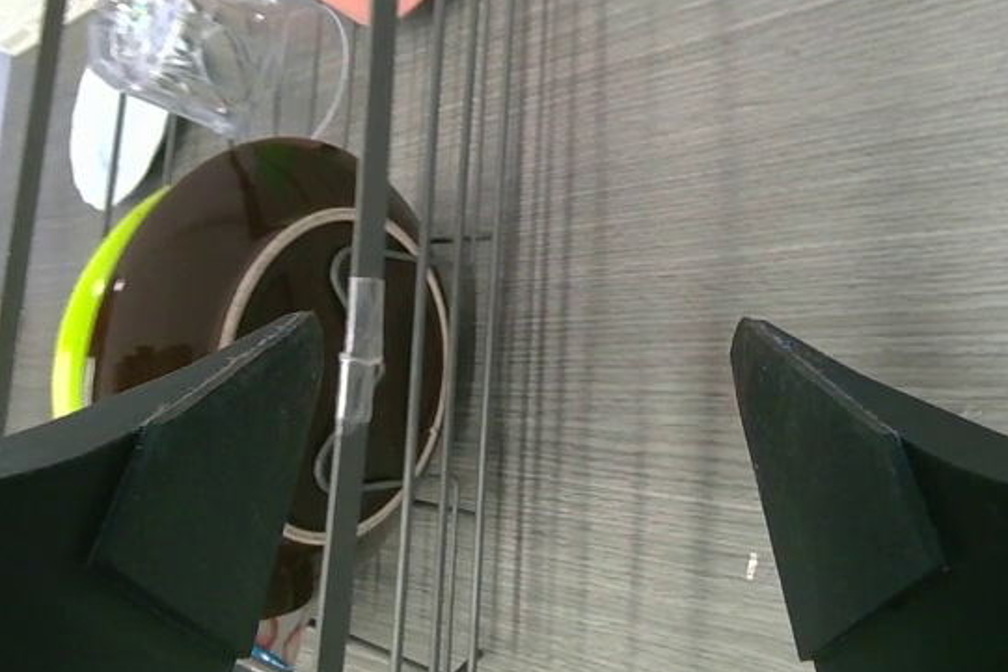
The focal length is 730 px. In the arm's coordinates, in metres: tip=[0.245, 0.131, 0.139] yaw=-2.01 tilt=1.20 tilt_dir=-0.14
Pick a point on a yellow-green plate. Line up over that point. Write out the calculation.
Yellow-green plate: pixel (73, 326)
Spot straight below the gripper: (750, 366)
Offset right in the picture ≈ -0.149 m
Offset up in the picture ≈ 0.009 m
Picture right, in the arm's axes = (cos(yaw), sin(yaw)) = (cos(-2.01), sin(-2.01)) = (-0.425, -0.905)
Picture up, in the arm's axes = (-sin(yaw), cos(yaw)) = (0.905, -0.425)
Move = offset right * picture right + offset up * picture up = -0.149 * (-0.425, -0.905) + 0.009 * (0.905, -0.425) = (0.071, 0.131) m
Target = tip + move = (0.245, 0.131) + (0.071, 0.131) = (0.316, 0.262) m
Distance to move = sqrt(0.071^2 + 0.131^2) = 0.149 m
Lined up already (within 0.02 m)? 0.149 >= 0.02, so no
